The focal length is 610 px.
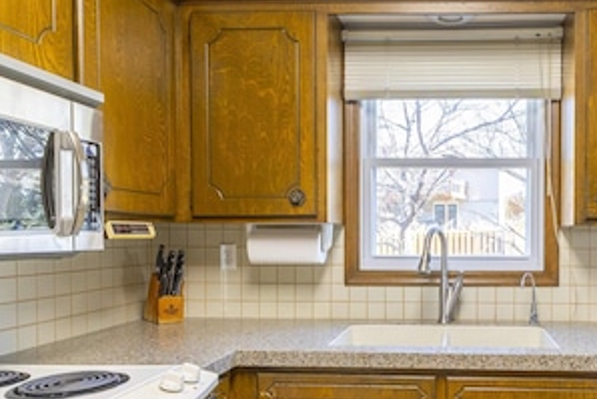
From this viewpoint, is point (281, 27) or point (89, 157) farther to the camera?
point (281, 27)

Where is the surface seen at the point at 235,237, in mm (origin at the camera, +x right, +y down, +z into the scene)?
(-235, 160, 2577)

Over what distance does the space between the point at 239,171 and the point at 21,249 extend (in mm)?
984

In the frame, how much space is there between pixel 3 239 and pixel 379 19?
154 cm

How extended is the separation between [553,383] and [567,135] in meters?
0.95

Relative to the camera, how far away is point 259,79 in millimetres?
2269

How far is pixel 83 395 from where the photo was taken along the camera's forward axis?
56.0 inches

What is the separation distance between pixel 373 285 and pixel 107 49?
122 cm

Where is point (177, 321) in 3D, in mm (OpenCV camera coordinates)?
(-441, 472, 2456)

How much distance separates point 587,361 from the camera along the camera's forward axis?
1610mm

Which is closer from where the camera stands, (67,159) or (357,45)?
(67,159)

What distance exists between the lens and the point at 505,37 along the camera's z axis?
7.51ft

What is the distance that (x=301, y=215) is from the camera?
2206mm

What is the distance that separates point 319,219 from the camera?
2193 millimetres

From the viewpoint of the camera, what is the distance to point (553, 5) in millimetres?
2047

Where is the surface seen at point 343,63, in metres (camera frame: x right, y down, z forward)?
(0.19, -0.53, 2.45)

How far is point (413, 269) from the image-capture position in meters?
2.44

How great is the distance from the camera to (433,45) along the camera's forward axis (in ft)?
7.73

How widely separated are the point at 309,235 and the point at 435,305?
573mm

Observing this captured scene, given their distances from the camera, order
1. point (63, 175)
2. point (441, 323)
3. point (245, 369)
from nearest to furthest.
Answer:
point (63, 175)
point (245, 369)
point (441, 323)

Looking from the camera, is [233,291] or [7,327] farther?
[233,291]

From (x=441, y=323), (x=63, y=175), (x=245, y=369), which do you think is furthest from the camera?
(x=441, y=323)

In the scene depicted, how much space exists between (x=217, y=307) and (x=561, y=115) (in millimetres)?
1569
